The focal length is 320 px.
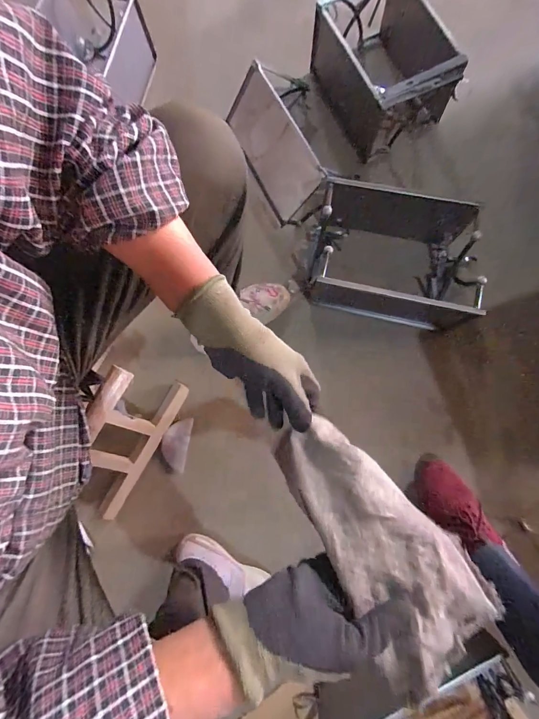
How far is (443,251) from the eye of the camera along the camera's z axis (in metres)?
0.749

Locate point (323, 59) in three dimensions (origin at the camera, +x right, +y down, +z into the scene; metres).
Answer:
(0.143, -0.792, 0.853)

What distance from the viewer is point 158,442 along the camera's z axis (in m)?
0.718

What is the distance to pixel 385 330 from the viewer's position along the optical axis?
75.6 cm

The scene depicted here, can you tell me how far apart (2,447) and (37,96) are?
0.791ft

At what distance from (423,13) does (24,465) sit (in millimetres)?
1210

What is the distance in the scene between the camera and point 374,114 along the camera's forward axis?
78.4 cm

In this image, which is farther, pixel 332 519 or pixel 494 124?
pixel 494 124

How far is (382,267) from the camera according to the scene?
2.600 ft

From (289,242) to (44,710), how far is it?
0.824 meters

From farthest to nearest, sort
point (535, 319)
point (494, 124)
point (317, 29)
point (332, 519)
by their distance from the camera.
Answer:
point (494, 124) > point (317, 29) > point (535, 319) > point (332, 519)

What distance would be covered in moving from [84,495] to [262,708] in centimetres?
54.7

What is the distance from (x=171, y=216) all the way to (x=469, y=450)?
0.774m

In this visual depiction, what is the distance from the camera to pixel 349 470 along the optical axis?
308mm

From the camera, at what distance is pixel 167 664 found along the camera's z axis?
242 millimetres

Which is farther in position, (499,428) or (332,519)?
(499,428)

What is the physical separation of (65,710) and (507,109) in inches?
51.48

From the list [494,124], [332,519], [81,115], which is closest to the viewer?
[81,115]

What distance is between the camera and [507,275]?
100.1 centimetres

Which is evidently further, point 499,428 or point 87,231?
point 499,428

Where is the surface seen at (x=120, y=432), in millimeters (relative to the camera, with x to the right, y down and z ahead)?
(-327, 160, 706)

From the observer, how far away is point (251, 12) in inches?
40.33

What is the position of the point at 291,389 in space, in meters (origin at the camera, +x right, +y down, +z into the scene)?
(0.020, 0.027, 0.291)
